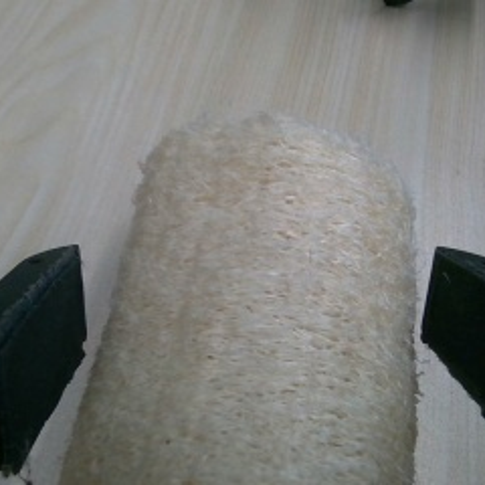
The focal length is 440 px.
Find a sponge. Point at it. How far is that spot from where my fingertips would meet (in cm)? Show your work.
Where the fingertips would meet: pixel (253, 271), depth ≈ 11.4 cm
Sponge: pixel (249, 389), depth ≈ 6.1 cm
Ahead = object depth - fingertip depth = 6.1 - 11.4 = -5.3 cm
Right of the fingertips ≈ -0.5 cm
Down from the fingertips ≈ 1.3 cm
Straight-line distance = sqrt(ahead^2 + right^2 + down^2) = sqrt((-5.3)^2 + (-0.5)^2 + 1.3^2) = 5.5 cm
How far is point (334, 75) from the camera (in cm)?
16.9
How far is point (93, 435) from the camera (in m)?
0.07
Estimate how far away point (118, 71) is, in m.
0.17
